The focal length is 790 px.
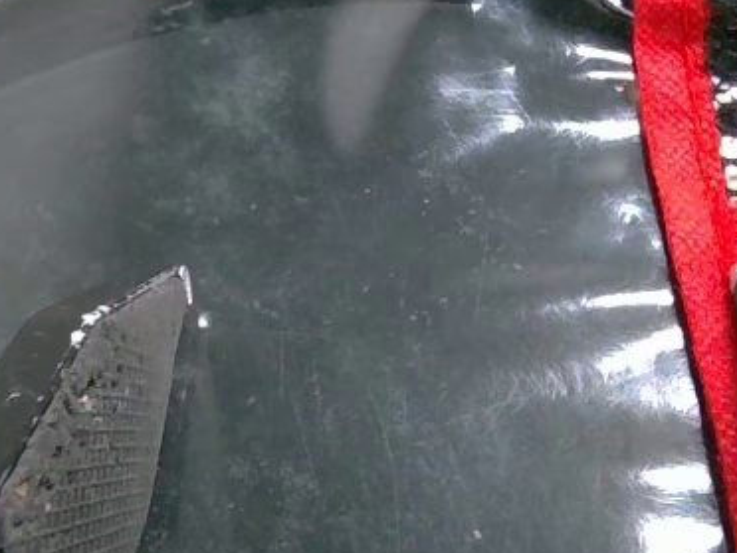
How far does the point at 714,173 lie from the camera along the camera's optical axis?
108mm

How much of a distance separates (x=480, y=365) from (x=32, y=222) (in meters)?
0.068

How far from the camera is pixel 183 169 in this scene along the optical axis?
0.118 metres

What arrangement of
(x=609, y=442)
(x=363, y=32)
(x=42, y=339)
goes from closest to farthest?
(x=42, y=339)
(x=609, y=442)
(x=363, y=32)

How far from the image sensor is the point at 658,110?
0.365ft

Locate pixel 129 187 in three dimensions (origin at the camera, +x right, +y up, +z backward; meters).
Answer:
(-0.036, 0.013, -0.117)

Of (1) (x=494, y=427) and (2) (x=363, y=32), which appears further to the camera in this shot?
(2) (x=363, y=32)

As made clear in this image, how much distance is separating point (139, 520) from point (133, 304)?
0.90 inches

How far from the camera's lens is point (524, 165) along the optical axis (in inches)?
4.42

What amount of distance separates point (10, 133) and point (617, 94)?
0.095 m

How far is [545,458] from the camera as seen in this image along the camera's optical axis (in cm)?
10.1

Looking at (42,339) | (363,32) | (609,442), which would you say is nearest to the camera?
(42,339)

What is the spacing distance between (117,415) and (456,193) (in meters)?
0.062

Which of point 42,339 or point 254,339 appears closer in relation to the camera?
point 42,339

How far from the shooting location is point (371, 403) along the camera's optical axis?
0.104 meters

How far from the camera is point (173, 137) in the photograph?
0.120m

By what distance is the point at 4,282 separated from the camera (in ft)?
0.364

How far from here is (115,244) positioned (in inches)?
4.45

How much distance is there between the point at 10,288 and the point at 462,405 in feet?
0.212

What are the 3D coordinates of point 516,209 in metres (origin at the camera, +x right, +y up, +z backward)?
(0.021, 0.010, -0.113)

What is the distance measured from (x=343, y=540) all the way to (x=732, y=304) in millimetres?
58

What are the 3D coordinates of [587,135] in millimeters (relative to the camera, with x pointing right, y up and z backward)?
(34, 22, -121)

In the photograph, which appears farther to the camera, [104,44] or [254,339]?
[104,44]
